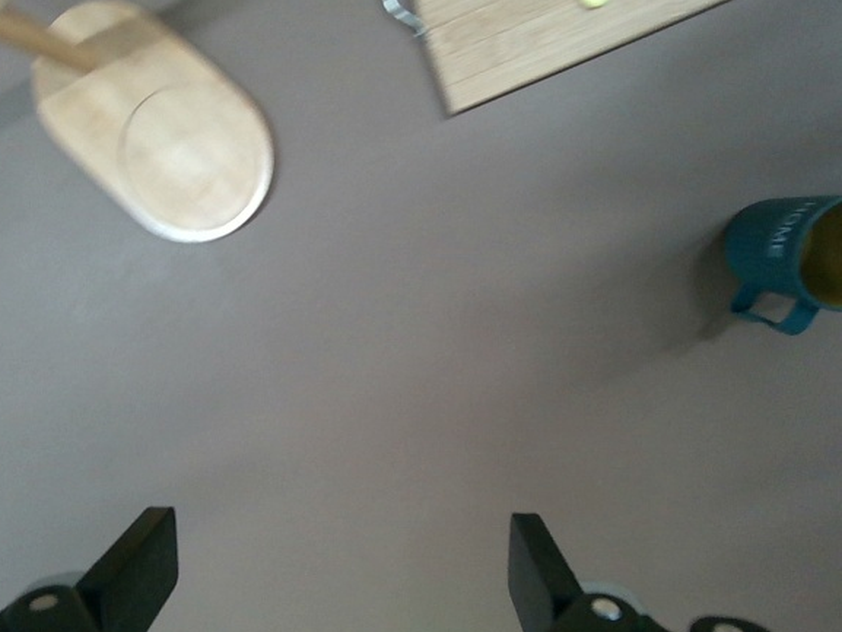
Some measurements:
Getting the TCP in line with the cutting board @ x=502, y=31 takes 4 in right and 11 in up.
Straight-line range from the fingertips to the cup: 16 in.
My fingers reach the handle @ x=801, y=316 once I move 13 in right, 2 in up and 10 in forward.
